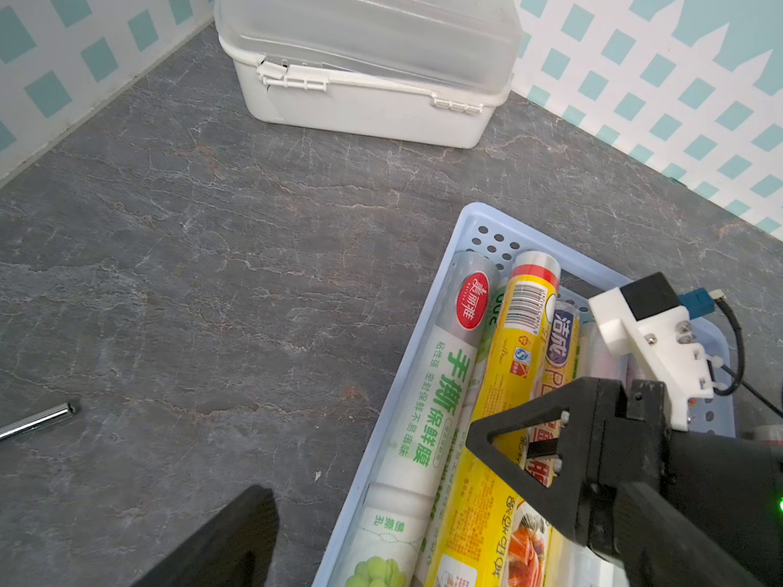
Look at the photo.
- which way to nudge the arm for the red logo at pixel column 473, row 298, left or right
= right
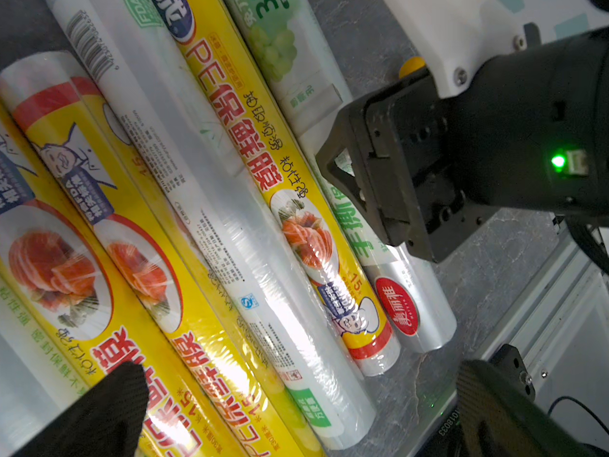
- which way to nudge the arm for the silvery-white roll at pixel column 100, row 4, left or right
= left
